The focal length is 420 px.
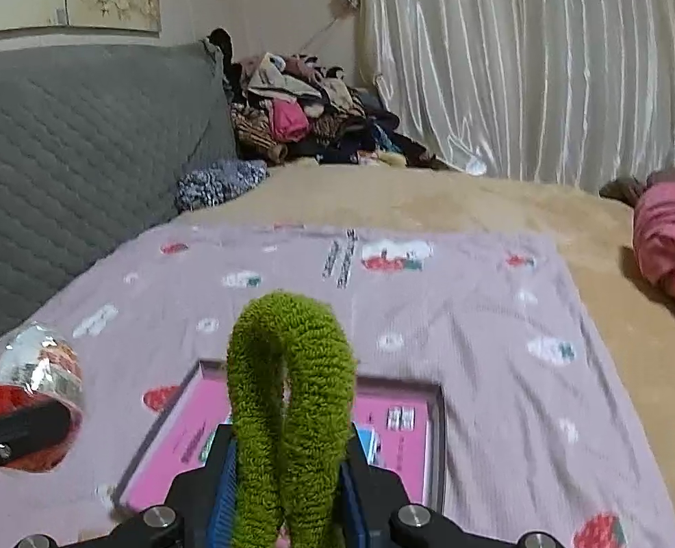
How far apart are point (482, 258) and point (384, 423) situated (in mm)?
488

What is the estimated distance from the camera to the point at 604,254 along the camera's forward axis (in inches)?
34.87

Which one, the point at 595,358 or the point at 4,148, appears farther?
the point at 4,148

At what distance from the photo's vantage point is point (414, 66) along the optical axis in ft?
7.355

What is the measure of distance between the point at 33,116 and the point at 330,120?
4.393 feet

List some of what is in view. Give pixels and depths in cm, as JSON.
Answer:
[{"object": "green scrunchie", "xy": [289, 452], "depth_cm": 9.1}]

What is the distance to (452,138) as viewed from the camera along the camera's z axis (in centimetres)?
234.4

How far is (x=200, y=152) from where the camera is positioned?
1.443 meters

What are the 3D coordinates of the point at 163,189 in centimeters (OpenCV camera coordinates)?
(-53.4, -27.8, 121.8)

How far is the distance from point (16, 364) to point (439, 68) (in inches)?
99.90

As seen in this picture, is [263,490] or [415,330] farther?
[415,330]

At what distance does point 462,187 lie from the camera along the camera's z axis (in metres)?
1.365

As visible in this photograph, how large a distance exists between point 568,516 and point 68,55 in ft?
4.690

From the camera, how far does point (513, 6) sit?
2001 mm

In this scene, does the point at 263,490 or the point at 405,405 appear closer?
the point at 263,490

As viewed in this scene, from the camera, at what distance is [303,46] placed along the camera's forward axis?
2.401 meters

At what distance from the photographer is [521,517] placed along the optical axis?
32.1cm

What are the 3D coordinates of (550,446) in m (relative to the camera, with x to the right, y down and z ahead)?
(0.242, 0.181, 0.396)
